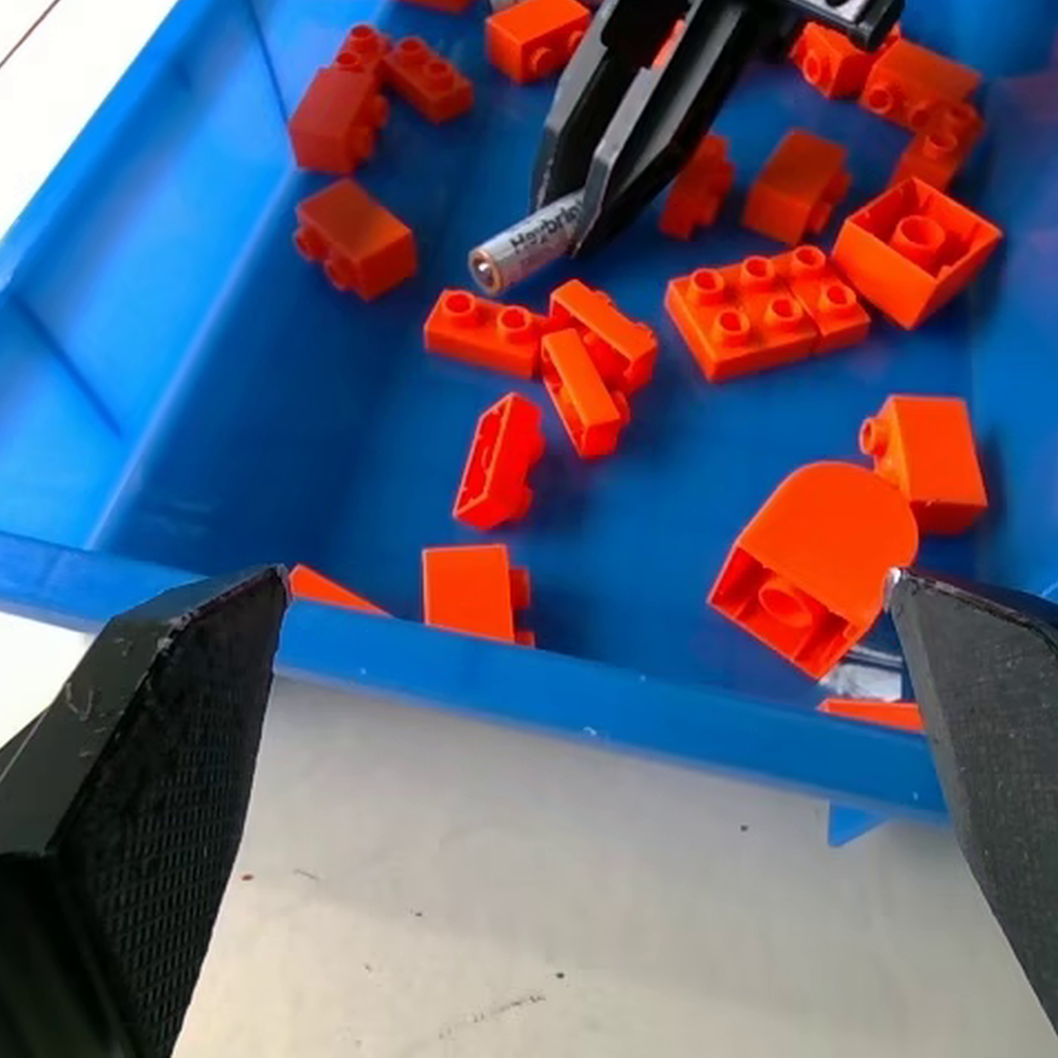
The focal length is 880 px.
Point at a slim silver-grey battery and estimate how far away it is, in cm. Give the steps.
Location: (522, 249)
Edges: (476, 278), (580, 215)
Size in the image = sqrt((580 - 476)^2 + (278 - 215)^2) = 122 px
Physical size: about 3.3 cm
Distance from the camera = focal length * physical size / size in the image = 880 * 3.3 / 122 = 23.8 cm
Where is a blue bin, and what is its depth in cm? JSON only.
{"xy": [147, 404], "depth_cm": 21.2}
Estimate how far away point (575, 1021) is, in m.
0.16
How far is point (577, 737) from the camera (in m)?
0.13
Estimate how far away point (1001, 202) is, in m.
0.23
